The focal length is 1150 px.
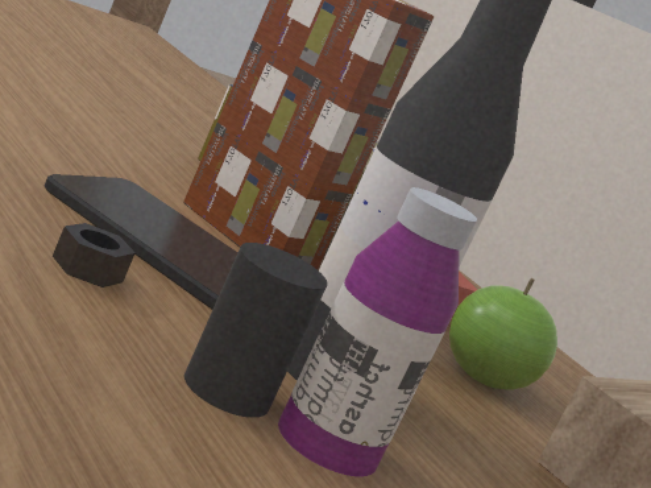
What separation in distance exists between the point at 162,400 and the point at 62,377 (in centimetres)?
4.3

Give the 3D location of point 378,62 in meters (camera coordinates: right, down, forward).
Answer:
(0.031, -0.104, 0.658)

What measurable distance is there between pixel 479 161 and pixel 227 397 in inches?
6.02

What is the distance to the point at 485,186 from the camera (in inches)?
20.68

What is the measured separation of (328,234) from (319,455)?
244 millimetres

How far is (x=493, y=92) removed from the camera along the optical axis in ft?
1.688

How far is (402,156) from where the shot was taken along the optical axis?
1.710 feet

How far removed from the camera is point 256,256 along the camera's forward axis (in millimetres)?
485

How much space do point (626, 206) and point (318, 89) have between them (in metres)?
0.602

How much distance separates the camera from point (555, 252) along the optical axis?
124.8 centimetres

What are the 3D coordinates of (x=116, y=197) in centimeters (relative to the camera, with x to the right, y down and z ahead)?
(-12.2, -2.7, 66.6)

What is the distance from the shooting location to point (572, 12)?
1.286 m

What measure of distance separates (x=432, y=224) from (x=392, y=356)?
0.056 meters

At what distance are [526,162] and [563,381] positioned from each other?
0.595 m

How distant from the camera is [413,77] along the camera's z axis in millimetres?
1474

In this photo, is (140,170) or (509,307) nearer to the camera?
(509,307)

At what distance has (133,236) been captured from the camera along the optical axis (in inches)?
24.24

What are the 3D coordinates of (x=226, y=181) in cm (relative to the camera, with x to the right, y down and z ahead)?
(-6.2, -3.9, 71.8)

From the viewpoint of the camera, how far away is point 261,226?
695 millimetres
